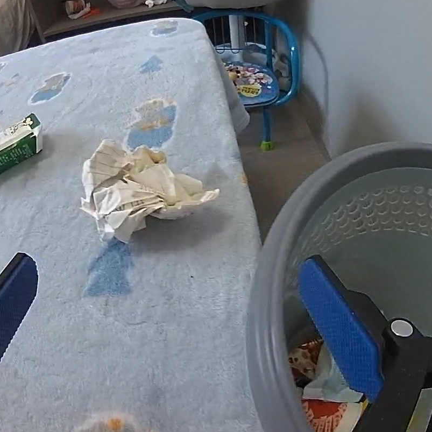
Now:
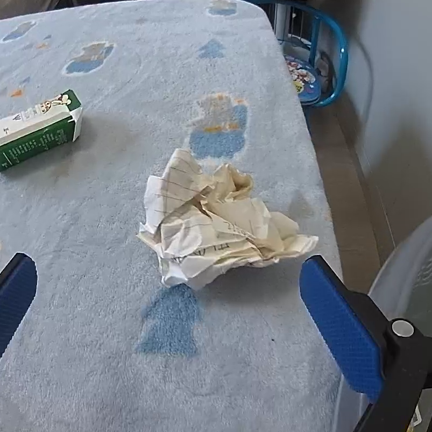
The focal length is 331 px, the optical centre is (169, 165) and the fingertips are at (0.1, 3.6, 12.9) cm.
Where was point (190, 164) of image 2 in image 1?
[114, 149]
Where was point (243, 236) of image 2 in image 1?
[154, 193]
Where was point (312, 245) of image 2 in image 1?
[214, 196]
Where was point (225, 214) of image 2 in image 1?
[140, 180]
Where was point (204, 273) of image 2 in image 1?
[124, 224]
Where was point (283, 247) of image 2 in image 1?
[190, 200]
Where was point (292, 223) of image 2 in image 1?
[196, 181]
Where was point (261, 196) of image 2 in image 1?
[179, 169]
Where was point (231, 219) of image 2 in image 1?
[145, 183]
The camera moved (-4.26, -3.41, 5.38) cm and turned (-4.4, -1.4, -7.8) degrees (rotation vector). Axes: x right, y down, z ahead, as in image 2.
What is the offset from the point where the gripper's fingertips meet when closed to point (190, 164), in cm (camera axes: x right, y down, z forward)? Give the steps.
Same point in image 1: (114, 149)
Lens distortion: small
Corrected for the turn = (114, 149) rotated by (4.4, 1.4, 7.8) degrees = (126, 117)
Disparity in x = 126 − 190 = -64 px
Pixels from centre = 126 − 169 = -43 px
Depth = (focal length × move right − pixels from centre × move ahead) ÷ disparity = (331 × (-4.26) − (-43) × 5.38) ÷ (-64) = (-1410.06 − (-231.34)) ÷ (-64) = -1178.72 ÷ (-64) = 18.4 cm
Right of the camera = (x − centre x) × depth ÷ focal length = (190 − 169) × 18.4 ÷ 331 = 1.2 cm
Down from the camera = (y − centre y) × depth ÷ focal length = (164 − 165) × 18.4 ÷ 331 = -0.1 cm
From the fingertips = (right, down, depth) − fingertips = (1.2, -0.1, 18.4) − (0.1, 3.6, 12.9) = (1.1, -3.7, 5.5) cm
Between the fingers? no
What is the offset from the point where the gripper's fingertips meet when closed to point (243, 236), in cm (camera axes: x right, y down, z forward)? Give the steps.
Same point in image 1: (154, 193)
Lens distortion: small
Corrected for the turn = (154, 193) rotated by (4.4, 1.4, 7.8) degrees = (160, 166)
Disparity in x = 160 − 243 = -83 px
Pixels from centre = 160 − 169 = -9 px
Depth = (focal length × move right − pixels from centre × move ahead) ÷ disparity = (331 × (-4.26) − (-9) × 5.38) ÷ (-83) = (-1410.06 − (-48.42)) ÷ (-83) = -1361.64 ÷ (-83) = 16.4 cm
Right of the camera ≈ 3.8 cm
Down from the camera ≈ 3.6 cm
From the fingertips = (right, down, depth) − fingertips = (3.8, 3.6, 16.4) − (0.1, 3.6, 12.9) = (3.7, 0.0, 3.5) cm
Between the fingers? no
